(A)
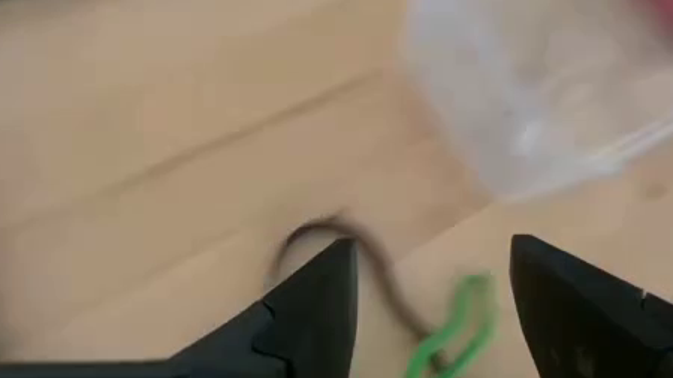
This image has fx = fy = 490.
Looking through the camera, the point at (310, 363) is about 0.067 m away.
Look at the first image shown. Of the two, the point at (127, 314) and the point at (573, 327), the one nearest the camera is the point at (573, 327).
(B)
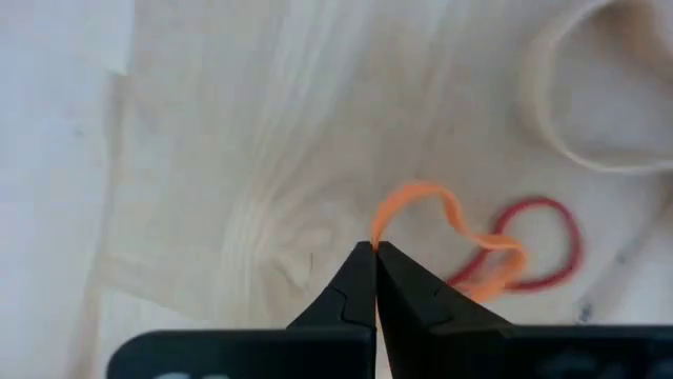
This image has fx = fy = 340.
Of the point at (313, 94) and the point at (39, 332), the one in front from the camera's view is the point at (313, 94).
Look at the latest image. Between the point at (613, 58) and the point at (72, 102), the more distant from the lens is the point at (72, 102).
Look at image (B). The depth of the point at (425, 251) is 0.133 m.
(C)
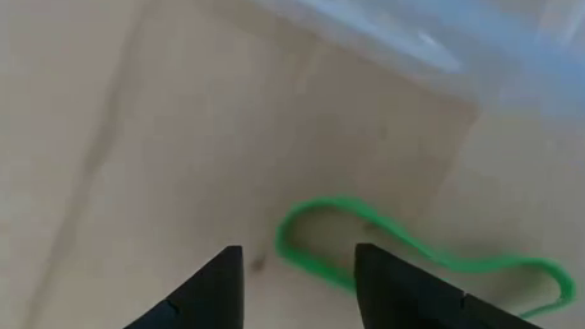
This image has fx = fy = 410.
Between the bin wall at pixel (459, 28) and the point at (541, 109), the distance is 0.030 m.
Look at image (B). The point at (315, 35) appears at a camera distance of 0.111 m.
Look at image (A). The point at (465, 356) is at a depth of 0.230 m.
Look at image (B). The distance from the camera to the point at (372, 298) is 0.068 m.
